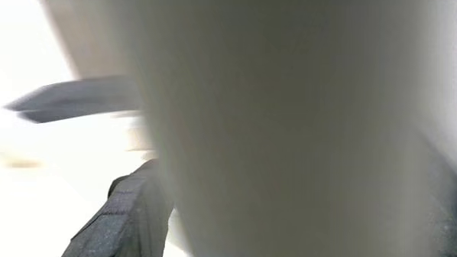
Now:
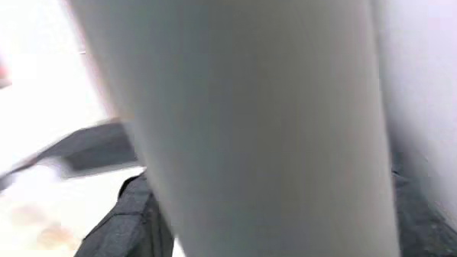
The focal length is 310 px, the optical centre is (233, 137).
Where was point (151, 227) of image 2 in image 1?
on the gripper
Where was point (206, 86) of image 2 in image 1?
out of view
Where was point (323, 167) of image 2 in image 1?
out of view
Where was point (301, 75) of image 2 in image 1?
out of view
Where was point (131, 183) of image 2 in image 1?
on the gripper
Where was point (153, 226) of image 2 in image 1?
on the gripper
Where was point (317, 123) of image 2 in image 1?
out of view
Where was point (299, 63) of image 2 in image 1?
out of view
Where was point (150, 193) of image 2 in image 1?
on the gripper
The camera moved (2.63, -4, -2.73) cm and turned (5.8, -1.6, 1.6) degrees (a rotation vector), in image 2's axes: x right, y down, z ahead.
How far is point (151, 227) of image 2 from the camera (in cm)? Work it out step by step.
In image 1: it moves with the camera, so can't triangulate
Depth: about 6.8 cm
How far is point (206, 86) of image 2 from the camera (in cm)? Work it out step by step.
In image 1: out of view, so can't triangulate
Depth: about 4.2 cm
